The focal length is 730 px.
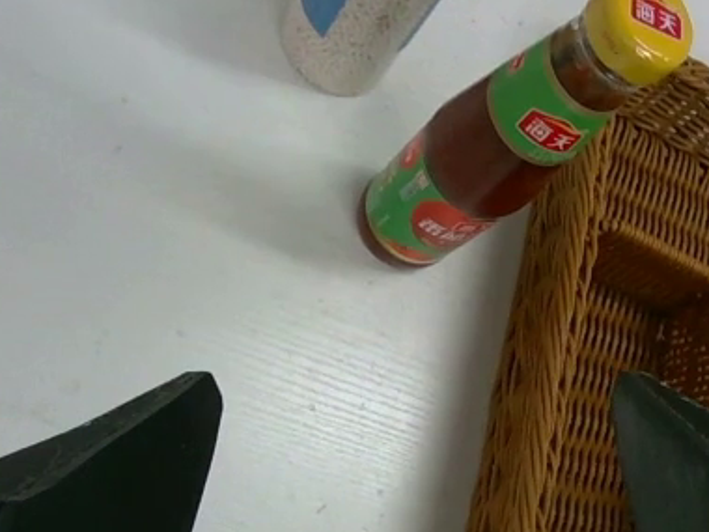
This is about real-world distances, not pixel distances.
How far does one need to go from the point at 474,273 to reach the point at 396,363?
0.225 feet

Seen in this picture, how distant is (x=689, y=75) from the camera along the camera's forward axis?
1.316 feet

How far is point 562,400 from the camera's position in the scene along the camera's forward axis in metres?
0.314

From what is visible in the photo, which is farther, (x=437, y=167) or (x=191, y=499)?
(x=437, y=167)

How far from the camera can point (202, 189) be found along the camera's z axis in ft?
1.145

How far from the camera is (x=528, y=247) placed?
1.283ft

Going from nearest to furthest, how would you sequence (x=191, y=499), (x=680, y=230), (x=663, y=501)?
1. (x=663, y=501)
2. (x=191, y=499)
3. (x=680, y=230)

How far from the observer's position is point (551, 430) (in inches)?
12.03

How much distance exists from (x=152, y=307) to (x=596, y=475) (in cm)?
23.8

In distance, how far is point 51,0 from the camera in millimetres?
350

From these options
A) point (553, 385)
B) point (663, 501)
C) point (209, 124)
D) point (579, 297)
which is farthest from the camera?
point (209, 124)

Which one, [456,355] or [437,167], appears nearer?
[437,167]

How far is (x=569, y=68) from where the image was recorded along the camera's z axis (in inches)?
8.82

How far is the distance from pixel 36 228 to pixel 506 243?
9.06 inches

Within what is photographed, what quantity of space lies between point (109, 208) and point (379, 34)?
143 mm

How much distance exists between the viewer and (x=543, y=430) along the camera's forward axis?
304 mm

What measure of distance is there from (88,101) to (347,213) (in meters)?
0.127

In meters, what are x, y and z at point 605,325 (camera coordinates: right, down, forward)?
(0.143, 0.034, 0.400)

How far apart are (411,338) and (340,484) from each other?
0.261ft

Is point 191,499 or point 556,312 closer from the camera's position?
point 191,499

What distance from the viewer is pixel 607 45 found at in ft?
0.689

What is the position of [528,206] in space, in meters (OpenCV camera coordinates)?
(0.101, -0.034, 0.412)

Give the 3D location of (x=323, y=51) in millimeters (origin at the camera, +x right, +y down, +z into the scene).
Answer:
(-14, -102, 358)
